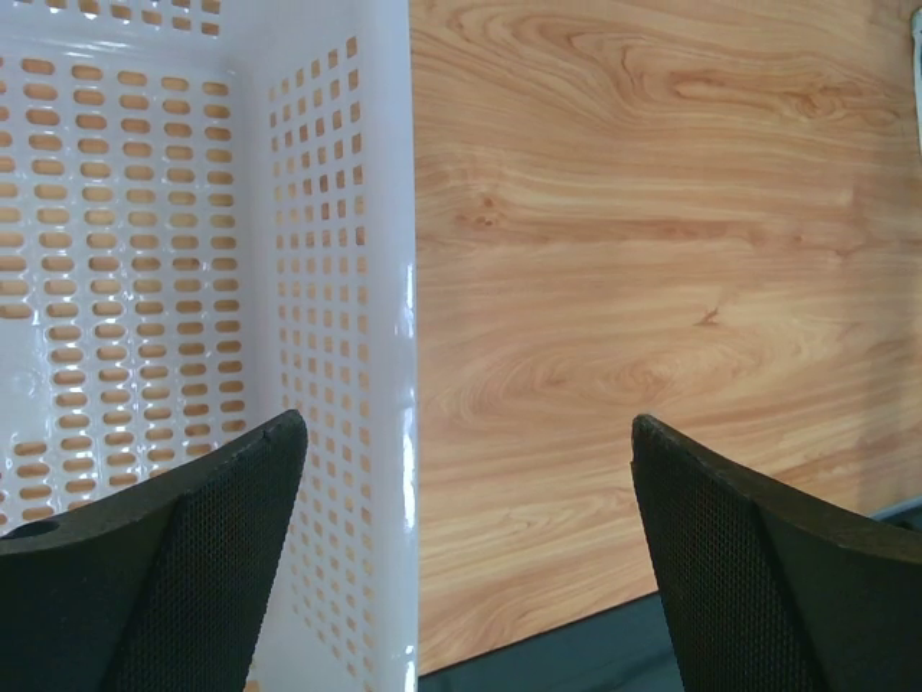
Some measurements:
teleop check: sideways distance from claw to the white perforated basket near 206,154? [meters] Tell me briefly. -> Close to 0.118 meters to the left.
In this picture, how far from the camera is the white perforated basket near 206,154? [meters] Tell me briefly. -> About 0.251 meters.
